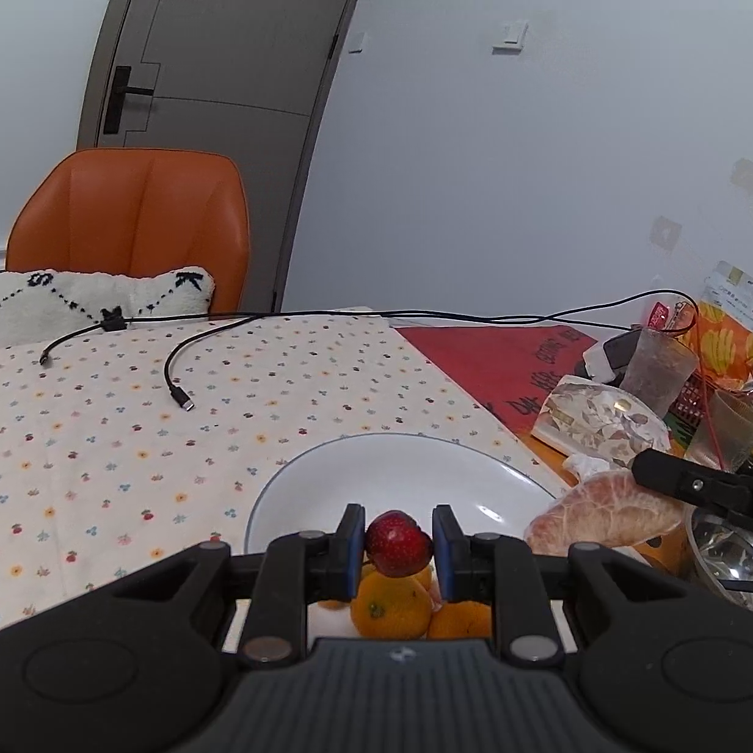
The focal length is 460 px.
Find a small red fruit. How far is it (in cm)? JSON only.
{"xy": [398, 543], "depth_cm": 13.2}
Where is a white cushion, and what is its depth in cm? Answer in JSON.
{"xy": [88, 305], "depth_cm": 58.4}
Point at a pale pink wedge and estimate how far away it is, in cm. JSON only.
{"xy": [603, 516], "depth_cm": 20.2}
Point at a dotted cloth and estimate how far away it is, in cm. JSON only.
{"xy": [69, 427], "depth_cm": 26.5}
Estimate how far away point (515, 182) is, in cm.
90.1
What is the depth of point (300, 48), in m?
1.21
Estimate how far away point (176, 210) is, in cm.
67.3
